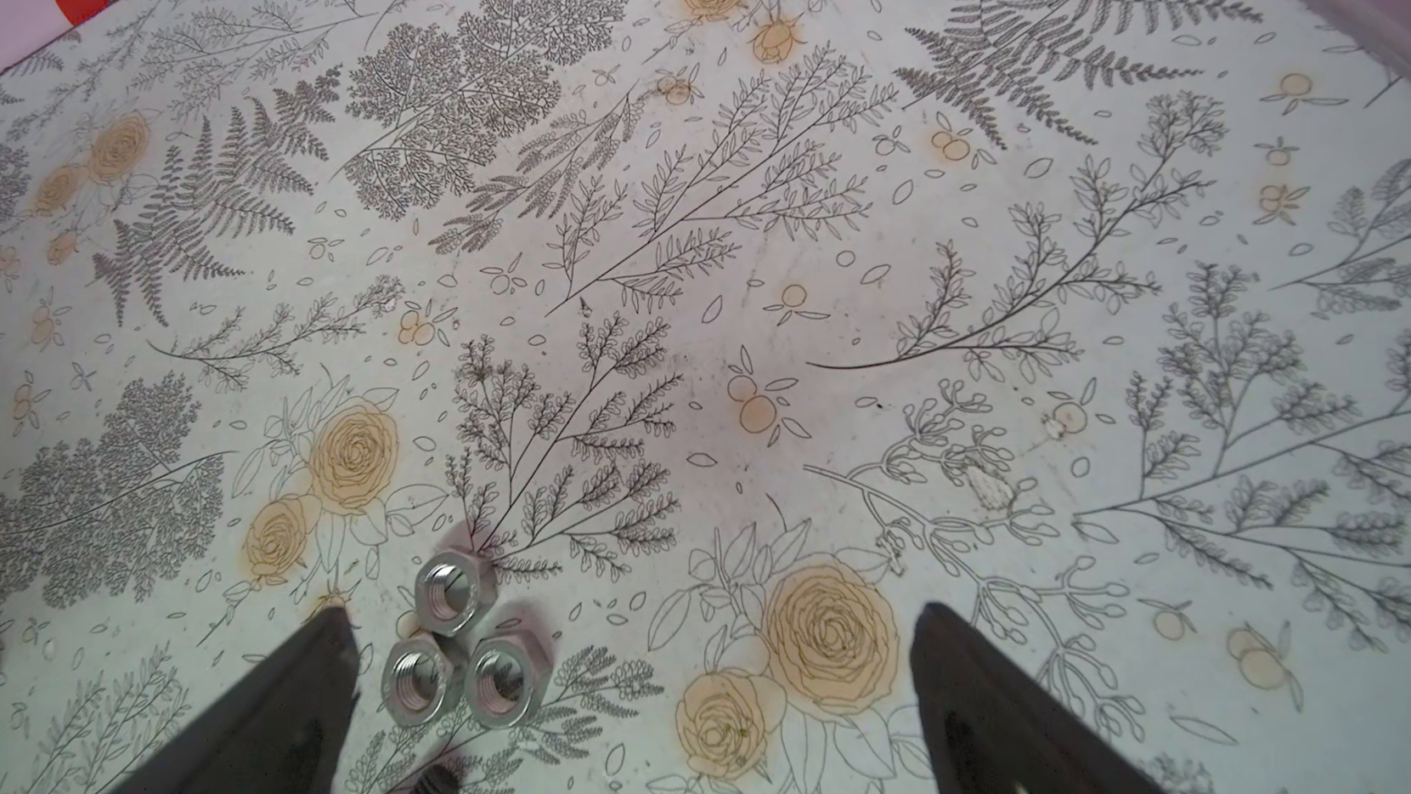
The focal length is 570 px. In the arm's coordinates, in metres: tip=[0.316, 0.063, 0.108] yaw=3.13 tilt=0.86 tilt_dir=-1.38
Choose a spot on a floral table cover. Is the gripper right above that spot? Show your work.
Floral table cover: at (771, 224)
Spot straight below the gripper: (706, 605)
Gap right in the image ≈ 0.031 m
Gap up in the image ≈ 0.125 m
Image right, in the arm's axes = (cos(yaw), sin(yaw)) = (cos(3.13), sin(3.13)) = (-1.000, 0.012)
Image up, in the arm's axes = (-sin(yaw), cos(yaw)) = (-0.012, -1.000)
Move = gap right · image right + gap up · image up = 0.031 · (-1.000, 0.012) + 0.125 · (-0.012, -1.000) = (-0.033, -0.125) m
New position = tip + move = (0.316, 0.063) + (-0.033, -0.125) = (0.283, -0.062) m
Length of the move = √((-0.033)² + (-0.125)²) = 0.129 m
Lined up (within 0.02 m)? 0.129 ≥ 0.02, so no
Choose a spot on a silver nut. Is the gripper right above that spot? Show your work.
Silver nut: at (510, 670)
Spot straight below the gripper: (706, 605)
Gap right in the image ≈ -0.065 m
Gap up in the image ≈ -0.020 m
Image right, in the arm's axes = (cos(yaw), sin(yaw)) = (cos(3.13), sin(3.13)) = (-1.000, 0.012)
Image up, in the arm's axes = (-sin(yaw), cos(yaw)) = (-0.012, -1.000)
Move = gap right · image right + gap up · image up = -0.065 · (-1.000, 0.012) + (-0.020) · (-0.012, -1.000) = (0.065, 0.019) m
New position = tip + move = (0.316, 0.063) + (0.065, 0.019) = (0.381, 0.082) m
Length of the move = √(0.065² + 0.019²) = 0.068 m
Lined up (within 0.02 m)? 0.068 ≥ 0.02, so no
